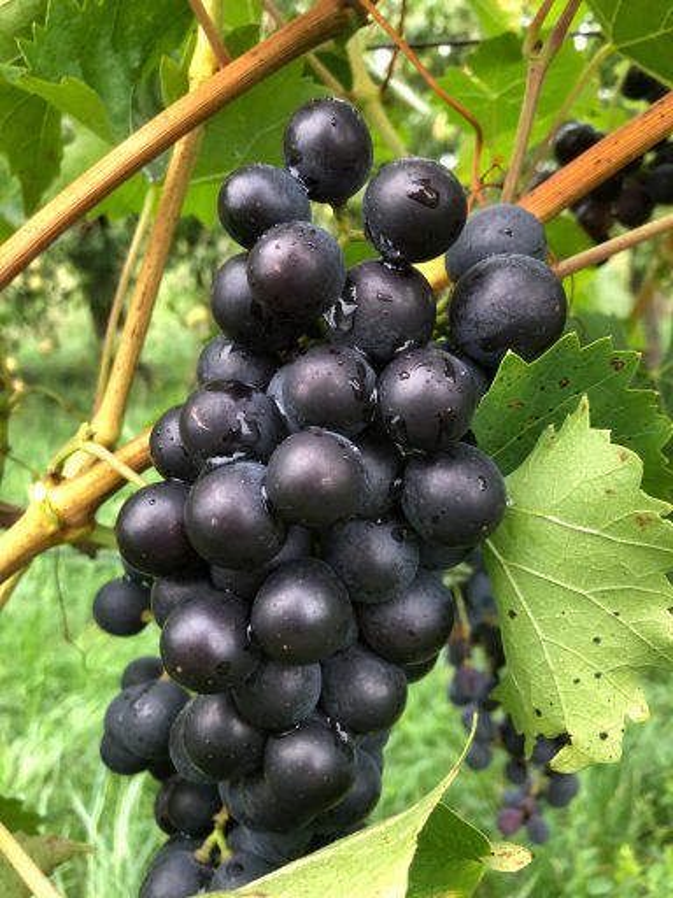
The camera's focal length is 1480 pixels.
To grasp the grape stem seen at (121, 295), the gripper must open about 0.2 cm.
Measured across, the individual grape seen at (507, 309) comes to 1.8 cm.
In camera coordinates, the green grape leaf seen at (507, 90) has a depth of 38.4 cm.
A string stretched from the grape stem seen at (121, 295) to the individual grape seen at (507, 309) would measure 10.4 cm.
